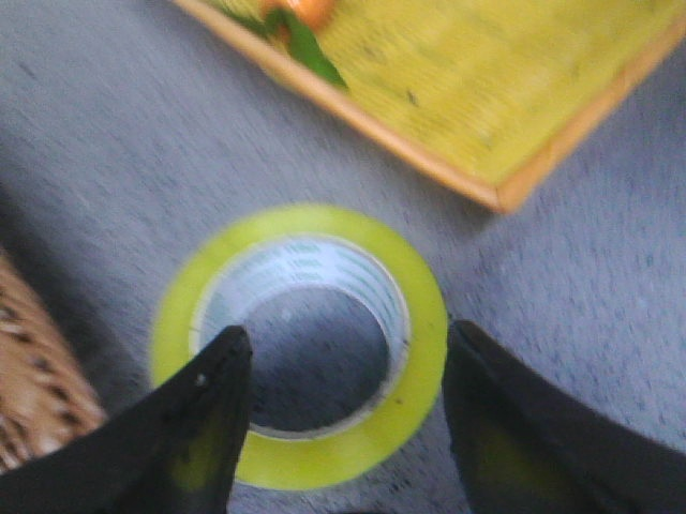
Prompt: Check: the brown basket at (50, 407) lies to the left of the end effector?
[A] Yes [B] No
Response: A

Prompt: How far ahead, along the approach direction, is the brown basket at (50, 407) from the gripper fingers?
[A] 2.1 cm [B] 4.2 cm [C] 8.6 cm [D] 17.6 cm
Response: B

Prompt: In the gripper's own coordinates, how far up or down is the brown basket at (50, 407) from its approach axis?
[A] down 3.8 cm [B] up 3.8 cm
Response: A

